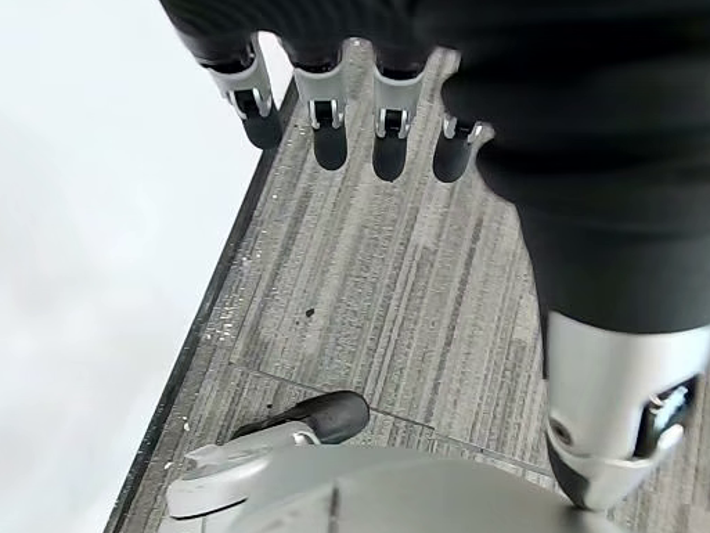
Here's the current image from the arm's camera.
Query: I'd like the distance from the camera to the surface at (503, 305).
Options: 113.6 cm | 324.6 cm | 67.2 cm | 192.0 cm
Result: 67.2 cm
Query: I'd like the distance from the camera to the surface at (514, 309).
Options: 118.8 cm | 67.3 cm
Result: 67.3 cm
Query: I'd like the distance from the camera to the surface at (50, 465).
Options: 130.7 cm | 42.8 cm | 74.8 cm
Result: 42.8 cm
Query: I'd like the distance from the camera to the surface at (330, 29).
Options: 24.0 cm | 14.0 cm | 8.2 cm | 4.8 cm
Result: 8.2 cm
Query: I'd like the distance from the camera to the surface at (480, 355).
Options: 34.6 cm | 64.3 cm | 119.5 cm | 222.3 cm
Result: 64.3 cm
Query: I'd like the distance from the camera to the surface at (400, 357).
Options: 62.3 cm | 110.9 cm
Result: 62.3 cm
